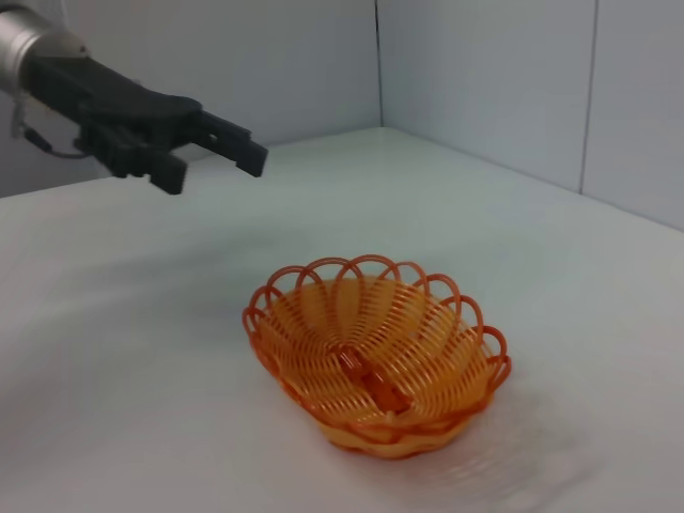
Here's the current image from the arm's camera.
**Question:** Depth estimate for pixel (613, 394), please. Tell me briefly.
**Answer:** Roughly 14 inches from the viewpoint.

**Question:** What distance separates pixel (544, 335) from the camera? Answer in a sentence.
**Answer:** I'd estimate 16 inches.

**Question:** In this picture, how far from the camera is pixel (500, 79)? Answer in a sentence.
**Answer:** I'd say 28 inches.

